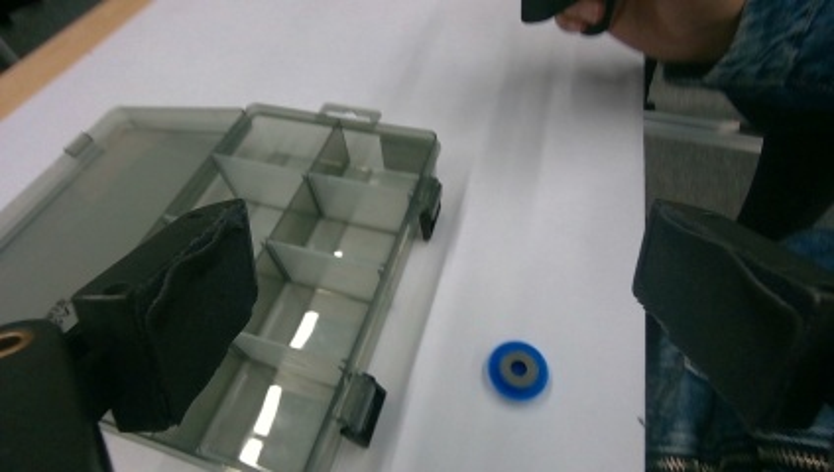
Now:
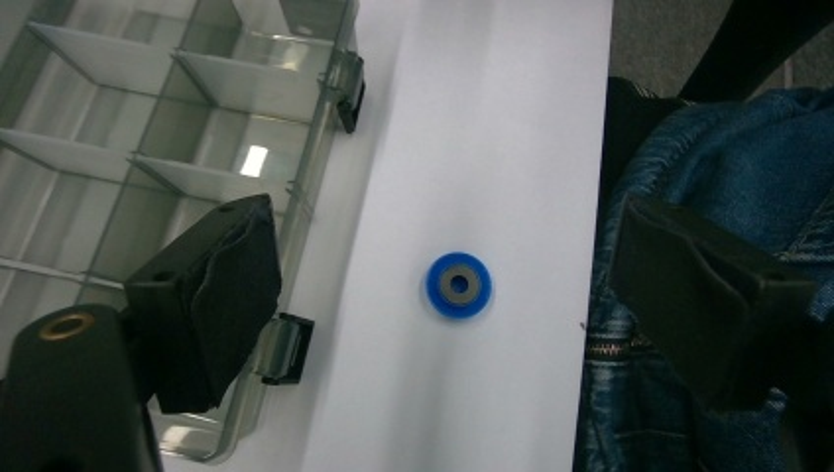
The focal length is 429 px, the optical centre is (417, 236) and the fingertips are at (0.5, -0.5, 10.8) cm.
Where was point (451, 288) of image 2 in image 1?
[511, 371]
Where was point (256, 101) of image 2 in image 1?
[356, 212]
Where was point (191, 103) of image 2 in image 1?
[305, 214]
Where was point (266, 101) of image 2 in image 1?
[364, 213]
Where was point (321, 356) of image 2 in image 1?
[391, 425]
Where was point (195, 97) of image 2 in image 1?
[310, 209]
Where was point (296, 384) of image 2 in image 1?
[365, 448]
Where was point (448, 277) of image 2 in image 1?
[508, 362]
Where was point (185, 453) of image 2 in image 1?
out of view
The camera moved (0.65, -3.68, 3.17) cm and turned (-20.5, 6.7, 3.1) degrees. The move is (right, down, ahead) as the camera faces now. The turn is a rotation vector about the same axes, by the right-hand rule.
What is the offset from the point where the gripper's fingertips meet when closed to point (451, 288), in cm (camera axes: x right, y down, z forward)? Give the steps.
Match in image 1: (511, 371)
Lens distortion: small
Without the rotation = (511, 371) rotated by (20.5, -6.7, -3.1) degrees = (459, 209)
Shift in y = 209 − 288 = -79 px
Pixels from centre = 209 − 236 = -27 px
Depth = (focal length × move down − pixels from centre × move ahead) ÷ shift = (429 × (-3.68) − (-27) × 3.17) ÷ (-79) = (-1578.72 − (-85.59)) ÷ (-79) = -1493.13 ÷ (-79) = 18.9 cm
Right of the camera = (x − centre x) × depth ÷ focal length = (451 − 417) × 18.9 ÷ 429 = 1.5 cm
Down from the camera = (y − centre y) × depth ÷ focal length = (288 − 236) × 18.9 ÷ 429 = 2.3 cm
Offset = (right, down, depth) − fingertips = (1.5, 2.3, 18.9) − (0.5, -0.5, 10.8) = (1.0, 2.8, 8.1) cm
Between the fingers? no
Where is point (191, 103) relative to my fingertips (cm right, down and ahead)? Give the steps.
Match in image 1: (305, 214)
Lens distortion: small
Without the rotation = (305, 214) rotated by (20.5, -6.7, -3.1) degrees = (231, 54)
Shift in y = 54 − 103 = -49 px
Pixels from centre = 54 − 236 = -182 px
Depth = (focal length × move down − pixels from centre × move ahead) ÷ shift = (429 × (-3.68) − (-182) × 3.17) ÷ (-49) = (-1578.72 − (-576.94)) ÷ (-49) = -1001.78 ÷ (-49) = 20.4 cm
Right of the camera = (x − centre x) × depth ÷ focal length = (191 − 417) × 20.4 ÷ 429 = -10.7 cm
Down from the camera = (y − centre y) × depth ÷ focal length = (103 − 236) × 20.4 ÷ 429 = -6.3 cm
Offset = (right, down, depth) − fingertips = (-10.7, -6.3, 20.4) − (0.5, -0.5, 10.8) = (-11.2, -5.8, 9.6) cm
Between the fingers? no
